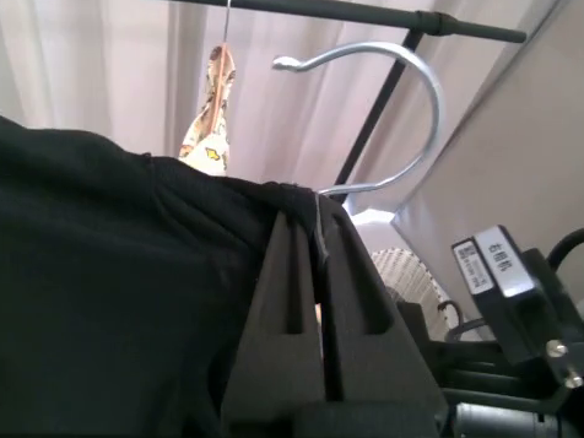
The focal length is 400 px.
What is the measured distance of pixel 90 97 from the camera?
3.464 ft

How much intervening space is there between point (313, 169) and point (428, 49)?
0.57m

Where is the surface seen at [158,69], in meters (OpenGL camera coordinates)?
(-0.360, 0.406, -1.068)

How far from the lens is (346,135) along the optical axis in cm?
149.6

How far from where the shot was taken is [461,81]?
1.52 m

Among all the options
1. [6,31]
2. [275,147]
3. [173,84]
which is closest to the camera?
[6,31]

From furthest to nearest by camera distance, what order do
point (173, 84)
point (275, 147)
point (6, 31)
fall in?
1. point (275, 147)
2. point (173, 84)
3. point (6, 31)

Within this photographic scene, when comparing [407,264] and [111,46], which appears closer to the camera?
[111,46]

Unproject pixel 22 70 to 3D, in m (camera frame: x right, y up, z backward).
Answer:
(-0.655, 0.362, -0.940)

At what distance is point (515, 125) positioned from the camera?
1.59 m

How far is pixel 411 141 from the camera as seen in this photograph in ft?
5.49

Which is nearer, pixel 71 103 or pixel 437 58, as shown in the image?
pixel 71 103

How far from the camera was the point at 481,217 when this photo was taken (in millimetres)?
1725

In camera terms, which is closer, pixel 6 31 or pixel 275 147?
pixel 6 31

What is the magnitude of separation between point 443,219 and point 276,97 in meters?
1.04

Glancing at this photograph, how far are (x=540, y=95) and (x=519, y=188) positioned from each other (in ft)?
1.15

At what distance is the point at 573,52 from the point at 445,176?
64.1 centimetres

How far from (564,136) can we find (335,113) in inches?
32.35

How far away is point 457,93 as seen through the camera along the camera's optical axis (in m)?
1.55

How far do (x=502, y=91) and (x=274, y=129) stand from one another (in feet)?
3.13

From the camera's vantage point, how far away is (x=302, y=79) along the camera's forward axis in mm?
1229

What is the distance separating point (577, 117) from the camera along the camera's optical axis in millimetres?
1416

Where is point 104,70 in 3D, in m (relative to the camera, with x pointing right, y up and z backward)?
(-0.487, 0.387, -1.020)
